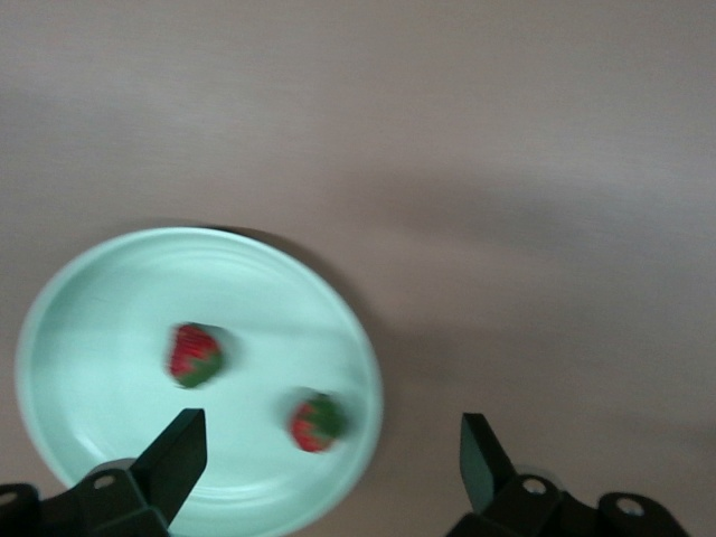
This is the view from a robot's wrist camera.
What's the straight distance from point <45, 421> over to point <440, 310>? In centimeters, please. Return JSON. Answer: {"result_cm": 23.7}
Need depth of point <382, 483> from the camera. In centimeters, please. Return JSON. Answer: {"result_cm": 28.8}
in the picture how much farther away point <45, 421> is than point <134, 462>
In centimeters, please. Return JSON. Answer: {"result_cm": 13.0}
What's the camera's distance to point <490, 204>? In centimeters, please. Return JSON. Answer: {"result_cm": 24.2}
